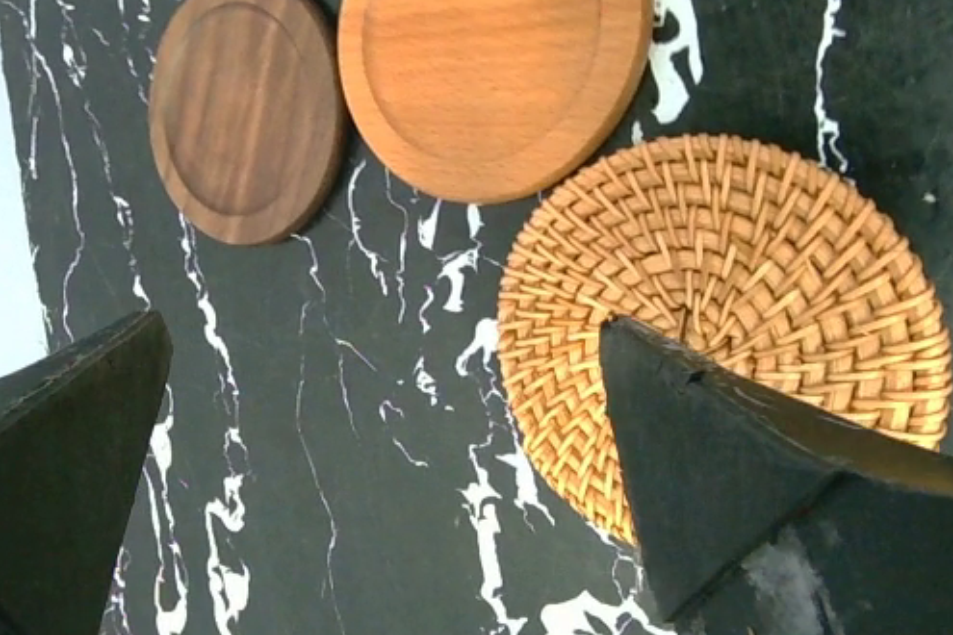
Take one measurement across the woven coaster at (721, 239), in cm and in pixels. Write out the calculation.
Physical size ≈ 9.5 cm
Opposite edges: (506, 384), (915, 256)
Size in pixels = √((915 - 506)² + (384 - 256)²) = 429 px
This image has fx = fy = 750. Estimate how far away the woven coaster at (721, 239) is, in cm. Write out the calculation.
Depth = focal length · physical size / size in pixels = 750 · 9.5 / 429 = 16.6 cm
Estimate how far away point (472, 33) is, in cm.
19.5
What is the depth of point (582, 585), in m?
0.196
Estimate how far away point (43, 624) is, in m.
0.099
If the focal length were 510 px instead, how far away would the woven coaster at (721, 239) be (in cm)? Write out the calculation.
Depth = focal length · physical size / size in pixels = 510 · 9.5 / 429 = 11.3 cm
